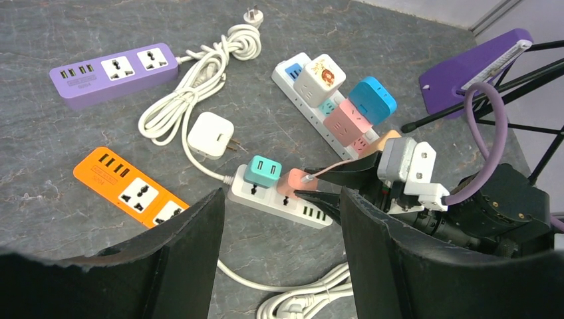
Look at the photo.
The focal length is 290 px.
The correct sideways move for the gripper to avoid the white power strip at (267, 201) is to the right.
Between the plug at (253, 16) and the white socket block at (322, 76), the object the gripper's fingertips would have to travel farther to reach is the plug.
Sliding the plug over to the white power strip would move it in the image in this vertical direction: down.
